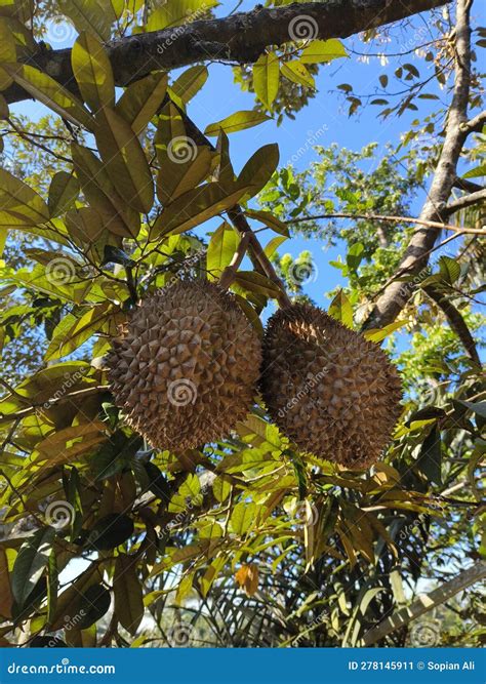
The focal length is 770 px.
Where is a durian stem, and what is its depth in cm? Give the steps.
Location: (241, 222)
Endpoints: (175, 105), (286, 306)
Size in the image = sqrt((286 - 175)**2 + (306 - 105)**2) = 230 px
Actual size ~ 28.5 cm
Depth = focal length * actual size / size in the image = 770 * 28.5 / 230 = 95.4 cm
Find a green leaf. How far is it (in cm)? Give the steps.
Location: (124, 160)
Endpoints: (103, 109), (147, 212)
Size in the image = sqrt((147 - 103)**2 + (212 - 109)**2) = 112 px
Actual size ~ 11.5 cm
Depth = focal length * actual size / size in the image = 770 * 11.5 / 112 = 79.1 cm
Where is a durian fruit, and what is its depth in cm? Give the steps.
Location: (185, 366)
Endpoints: (162, 448), (209, 282)
Size in the image = sqrt((209 - 162)**2 + (448 - 282)**2) = 173 px
Actual size ~ 18.1 cm
Depth = focal length * actual size / size in the image = 770 * 18.1 / 173 = 80.6 cm
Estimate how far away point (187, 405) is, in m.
0.789
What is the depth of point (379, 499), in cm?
104.5
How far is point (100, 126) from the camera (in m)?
0.776
